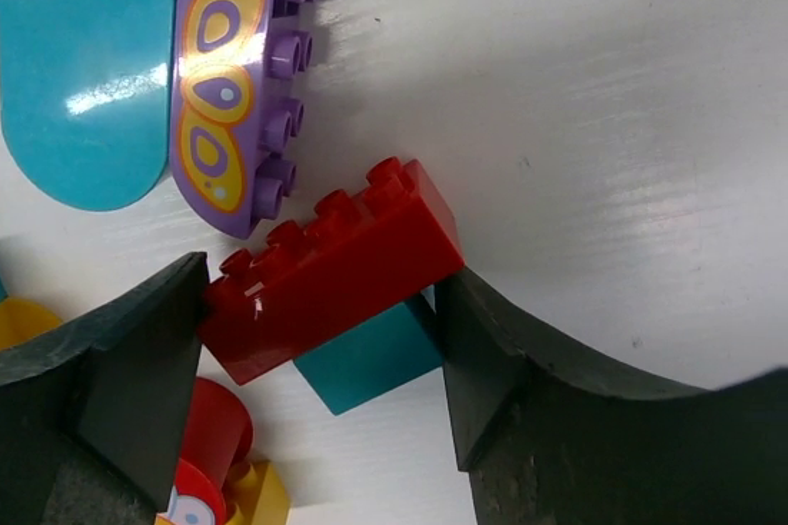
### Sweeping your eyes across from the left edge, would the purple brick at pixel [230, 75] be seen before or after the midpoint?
Before.

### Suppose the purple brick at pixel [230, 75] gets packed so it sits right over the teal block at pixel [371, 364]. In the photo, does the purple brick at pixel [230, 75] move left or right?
Right.

